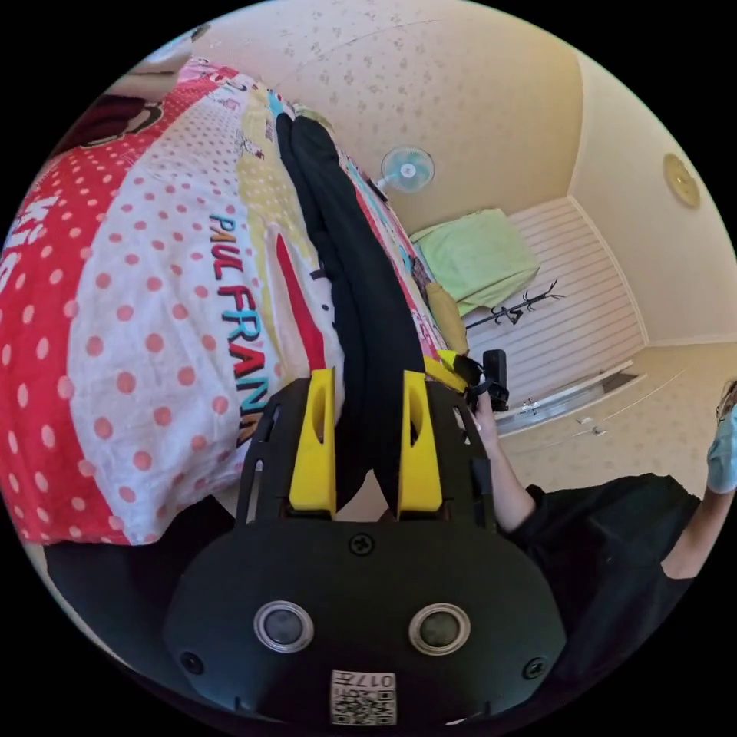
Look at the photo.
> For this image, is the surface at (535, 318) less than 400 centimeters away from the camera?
yep
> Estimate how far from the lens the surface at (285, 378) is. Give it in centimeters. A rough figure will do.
~16 centimeters
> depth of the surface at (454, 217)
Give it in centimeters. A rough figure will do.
~222 centimeters
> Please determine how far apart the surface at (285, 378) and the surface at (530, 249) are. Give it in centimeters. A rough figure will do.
~326 centimeters
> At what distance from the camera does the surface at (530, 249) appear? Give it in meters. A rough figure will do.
~2.06 meters
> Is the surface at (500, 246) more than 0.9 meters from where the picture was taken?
yep
